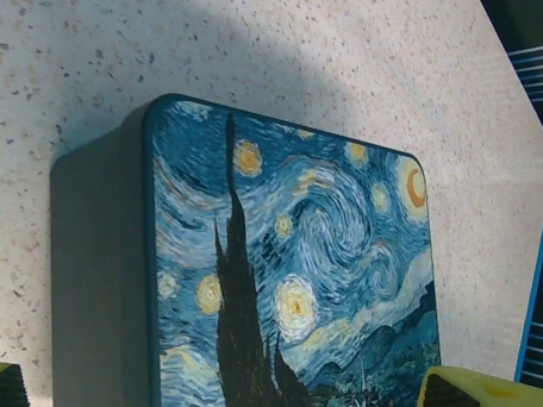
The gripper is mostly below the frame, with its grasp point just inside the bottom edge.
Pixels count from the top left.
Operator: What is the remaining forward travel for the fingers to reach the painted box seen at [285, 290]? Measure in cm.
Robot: 7.2 cm
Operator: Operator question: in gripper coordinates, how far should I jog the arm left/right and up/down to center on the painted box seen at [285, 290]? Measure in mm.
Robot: 24 mm right, 28 mm down
